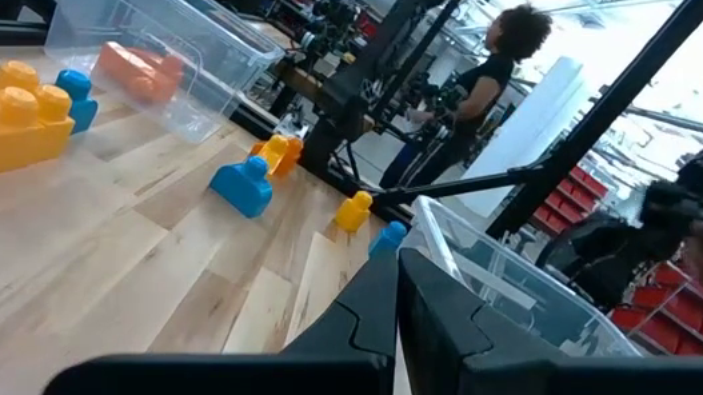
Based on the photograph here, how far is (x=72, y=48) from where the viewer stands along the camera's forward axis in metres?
0.523

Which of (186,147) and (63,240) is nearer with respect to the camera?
(63,240)

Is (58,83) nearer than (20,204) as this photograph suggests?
No

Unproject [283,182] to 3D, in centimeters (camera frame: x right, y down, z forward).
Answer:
(-10.1, -2.3, 64.9)

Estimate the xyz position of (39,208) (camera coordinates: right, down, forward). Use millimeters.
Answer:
(-230, 8, 320)

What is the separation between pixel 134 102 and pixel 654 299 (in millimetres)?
5305

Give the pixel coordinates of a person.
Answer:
(491, 78)

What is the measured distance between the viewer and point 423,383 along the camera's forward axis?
80 mm

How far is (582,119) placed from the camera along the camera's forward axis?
2.379ft

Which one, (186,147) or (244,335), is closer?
(244,335)

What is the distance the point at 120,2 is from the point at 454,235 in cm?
45.5

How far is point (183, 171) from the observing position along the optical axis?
49.4cm

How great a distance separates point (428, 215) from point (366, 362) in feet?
1.068

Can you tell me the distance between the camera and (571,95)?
4.699m

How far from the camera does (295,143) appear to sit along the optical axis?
654 mm

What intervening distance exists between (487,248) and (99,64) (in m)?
0.503

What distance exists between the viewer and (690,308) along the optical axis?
4181mm

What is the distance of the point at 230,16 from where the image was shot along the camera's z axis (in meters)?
0.652
